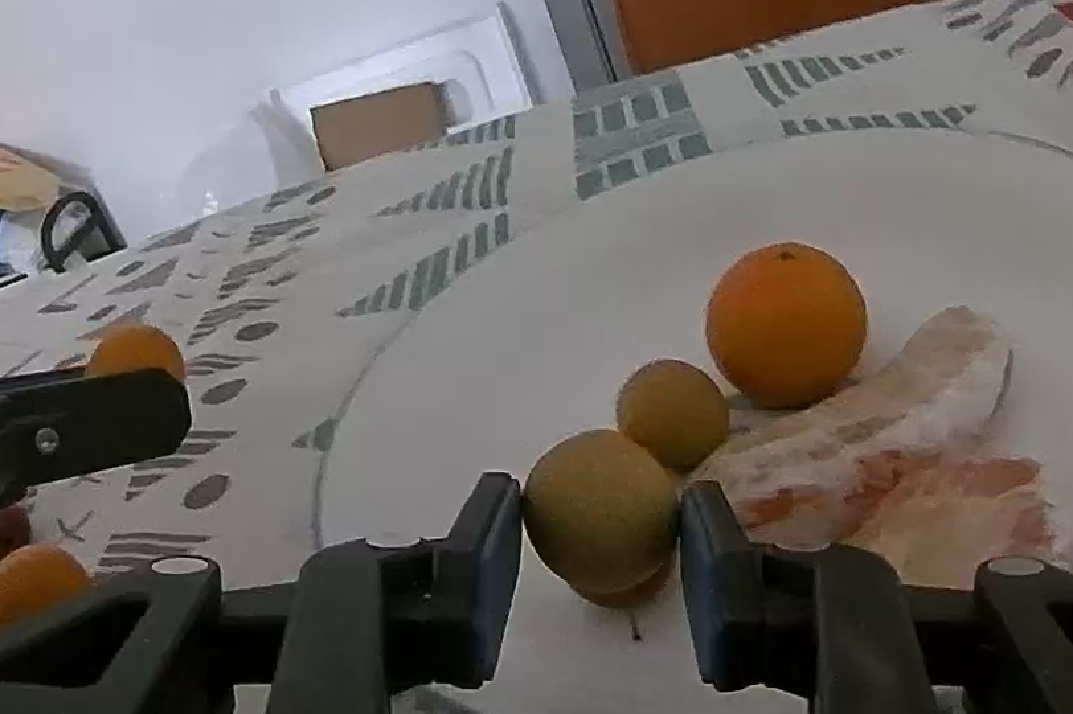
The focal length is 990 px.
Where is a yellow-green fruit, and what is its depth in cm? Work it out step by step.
Position in the image: (603, 496)
Edge pixels: (544, 455), (660, 571)
Size in the image = √((660 − 544)² + (571 − 455)²) = 164 px
Physical size ≈ 2.3 cm
Distance = focal length × physical size ÷ size in the image = 990 × 2.3 ÷ 164 = 13.9 cm
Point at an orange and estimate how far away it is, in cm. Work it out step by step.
Position in the image: (787, 304)
Edge pixels: (729, 381), (843, 267)
Size in the image = √((843 − 729)² + (381 − 267)²) = 161 px
Physical size ≈ 3.9 cm
Distance = focal length × physical size ÷ size in the image = 990 × 3.9 ÷ 161 = 24.0 cm
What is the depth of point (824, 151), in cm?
28.9
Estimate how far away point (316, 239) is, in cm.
45.4
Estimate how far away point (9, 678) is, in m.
0.067
